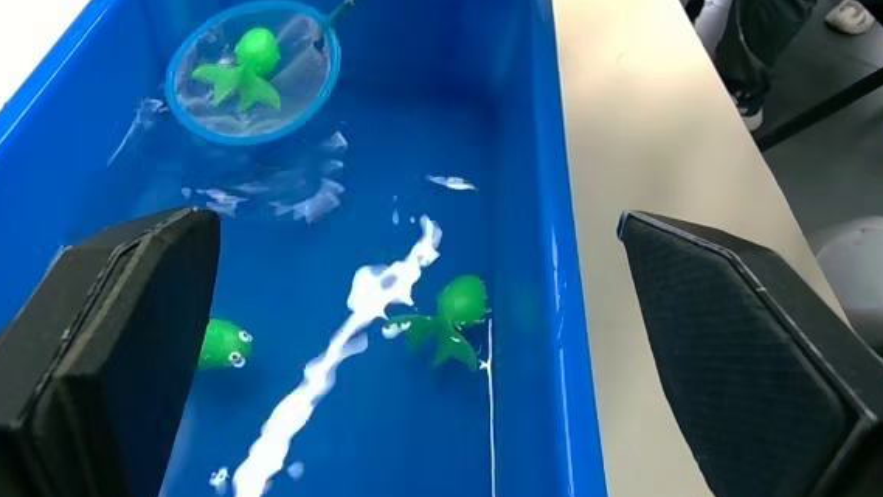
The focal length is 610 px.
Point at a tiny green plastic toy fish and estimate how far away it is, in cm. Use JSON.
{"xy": [244, 78], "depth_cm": 25.5}
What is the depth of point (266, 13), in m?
0.263
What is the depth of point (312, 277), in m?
0.232
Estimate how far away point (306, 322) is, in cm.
21.9
